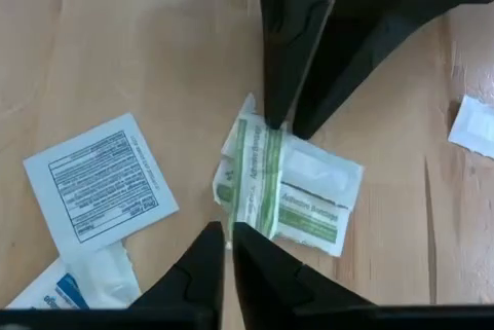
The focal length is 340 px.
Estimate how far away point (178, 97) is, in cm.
15.0
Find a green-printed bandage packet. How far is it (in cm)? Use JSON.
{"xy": [260, 153], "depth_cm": 14.8}
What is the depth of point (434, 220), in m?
0.15
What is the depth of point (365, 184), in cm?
14.9
